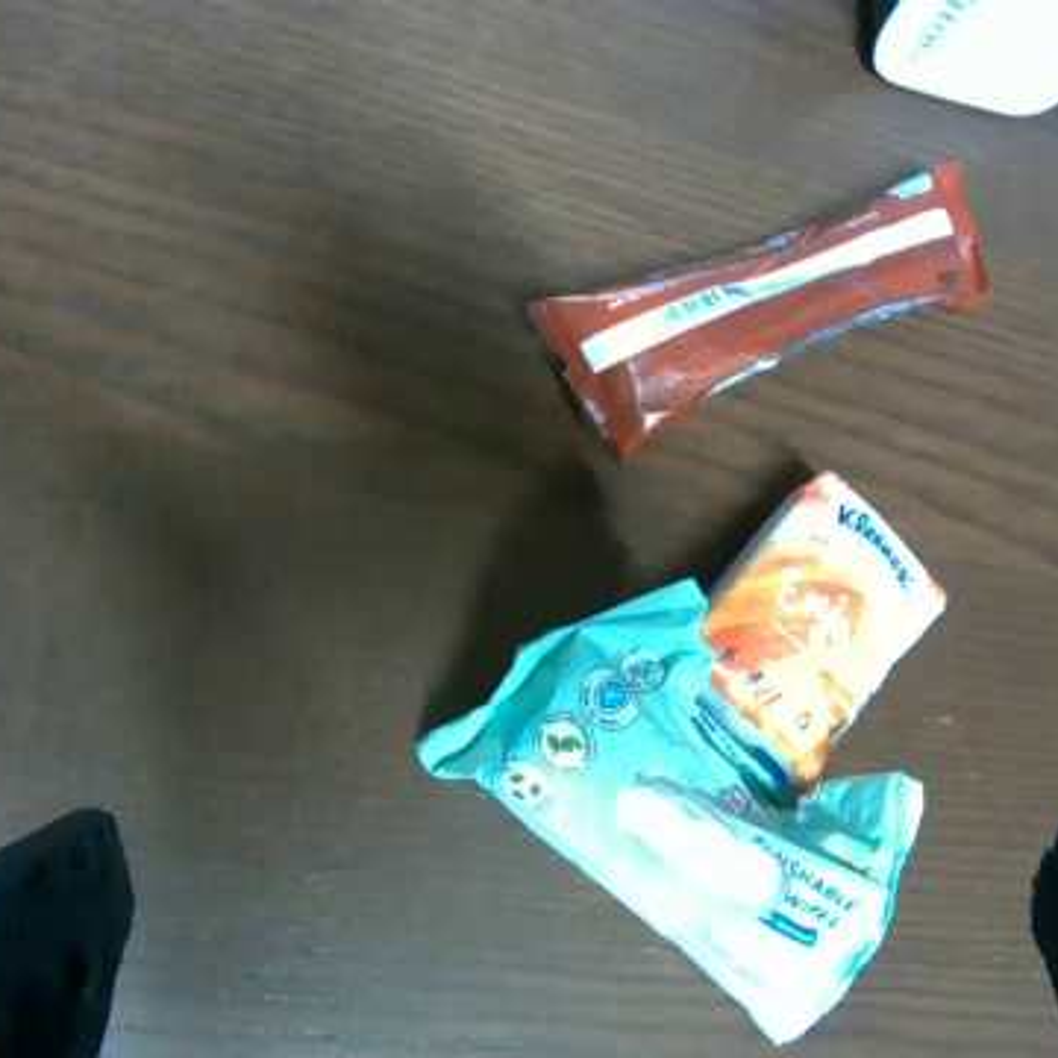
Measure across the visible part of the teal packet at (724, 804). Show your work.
True size ~ 10.5 cm
Opposite edges: (523, 647), (884, 930)
Apparent size = sqrt((884 - 523)**2 + (930 - 647)**2) = 459 px
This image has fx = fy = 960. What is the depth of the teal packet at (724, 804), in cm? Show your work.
Depth = focal length * true size / apparent size = 960 * 10.5 / 459 = 22.0 cm
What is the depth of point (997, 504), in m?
0.319
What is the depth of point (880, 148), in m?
0.347
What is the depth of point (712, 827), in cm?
21.0
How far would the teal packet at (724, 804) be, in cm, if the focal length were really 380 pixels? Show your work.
Depth = focal length * true size / apparent size = 380 * 10.5 / 459 = 8.7 cm
